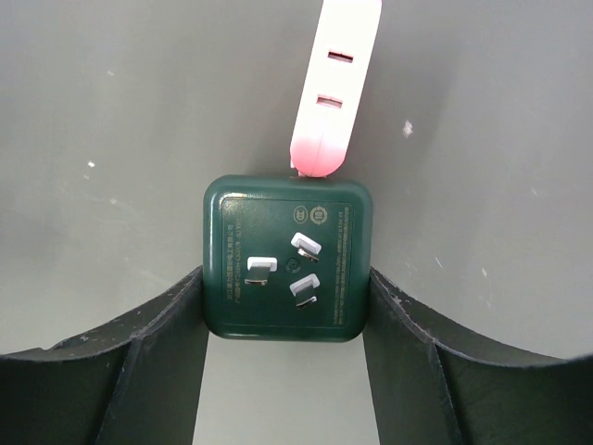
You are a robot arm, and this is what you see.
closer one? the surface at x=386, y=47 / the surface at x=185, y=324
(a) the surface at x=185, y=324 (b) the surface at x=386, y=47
a
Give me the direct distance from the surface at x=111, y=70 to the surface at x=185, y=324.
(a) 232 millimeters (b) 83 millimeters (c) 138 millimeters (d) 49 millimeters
c
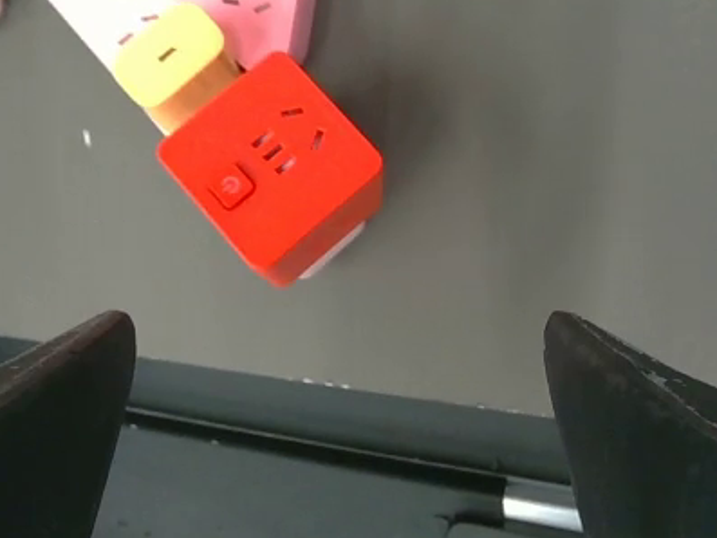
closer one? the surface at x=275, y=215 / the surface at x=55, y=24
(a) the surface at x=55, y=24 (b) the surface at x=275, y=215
b
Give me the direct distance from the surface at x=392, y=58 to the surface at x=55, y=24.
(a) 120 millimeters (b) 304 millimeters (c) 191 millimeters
c
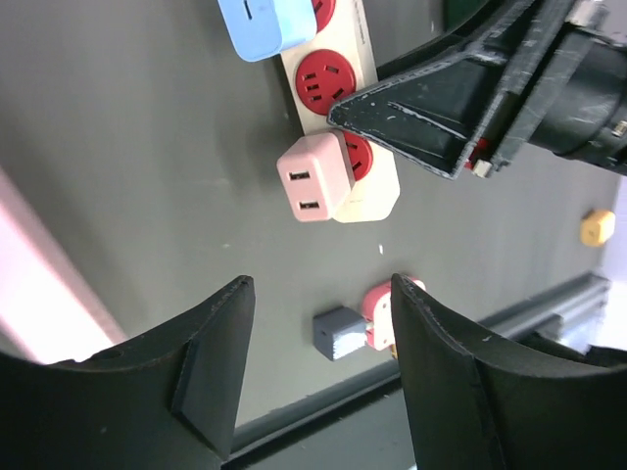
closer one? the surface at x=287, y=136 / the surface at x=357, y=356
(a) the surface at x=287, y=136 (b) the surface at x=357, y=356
a
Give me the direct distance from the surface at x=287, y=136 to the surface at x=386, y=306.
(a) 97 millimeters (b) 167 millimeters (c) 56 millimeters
b
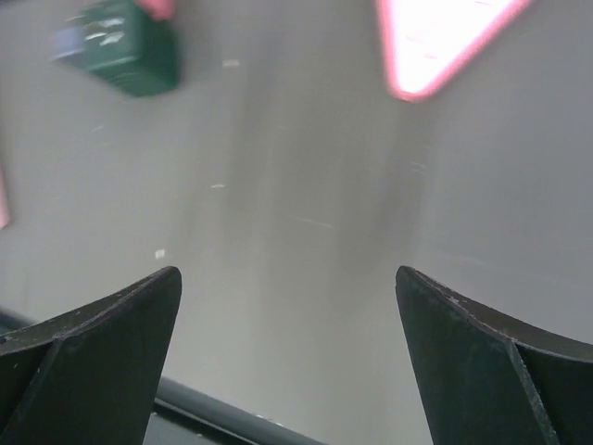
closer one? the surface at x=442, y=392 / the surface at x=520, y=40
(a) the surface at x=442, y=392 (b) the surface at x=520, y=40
a
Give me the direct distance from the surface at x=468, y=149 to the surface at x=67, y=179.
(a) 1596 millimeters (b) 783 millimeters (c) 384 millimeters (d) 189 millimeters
c
